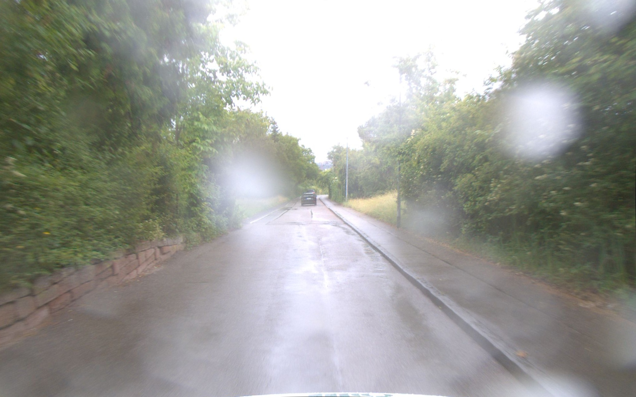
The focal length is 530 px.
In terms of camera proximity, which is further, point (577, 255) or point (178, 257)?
point (178, 257)

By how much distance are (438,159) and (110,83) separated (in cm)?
870

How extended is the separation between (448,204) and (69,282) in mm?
9998

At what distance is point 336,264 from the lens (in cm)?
1148

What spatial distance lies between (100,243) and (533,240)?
686 centimetres

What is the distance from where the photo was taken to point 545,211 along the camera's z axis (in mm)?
9042

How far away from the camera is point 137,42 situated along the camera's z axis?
6946 mm

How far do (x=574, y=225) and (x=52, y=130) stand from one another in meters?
7.40

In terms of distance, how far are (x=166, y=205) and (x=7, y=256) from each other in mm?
6784

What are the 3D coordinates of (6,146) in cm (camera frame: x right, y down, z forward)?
(-386, -57, 651)

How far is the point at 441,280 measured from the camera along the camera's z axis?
876 cm

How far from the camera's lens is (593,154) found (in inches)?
281

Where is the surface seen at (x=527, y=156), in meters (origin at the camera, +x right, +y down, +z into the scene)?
(3.34, -0.60, 8.76)

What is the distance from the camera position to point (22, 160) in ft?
19.2

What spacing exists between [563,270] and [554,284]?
39cm

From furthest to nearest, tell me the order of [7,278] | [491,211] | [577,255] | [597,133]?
1. [491,211]
2. [577,255]
3. [597,133]
4. [7,278]

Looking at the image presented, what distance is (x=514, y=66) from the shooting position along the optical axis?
731 cm

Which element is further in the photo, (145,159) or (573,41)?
(145,159)

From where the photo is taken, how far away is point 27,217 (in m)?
5.55

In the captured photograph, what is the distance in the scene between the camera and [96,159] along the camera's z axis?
8.26m

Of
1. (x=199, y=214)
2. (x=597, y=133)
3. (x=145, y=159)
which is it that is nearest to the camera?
(x=597, y=133)

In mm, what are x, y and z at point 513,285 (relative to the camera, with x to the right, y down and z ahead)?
(2892, 1306, 8131)

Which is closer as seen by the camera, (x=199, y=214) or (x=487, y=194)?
(x=487, y=194)
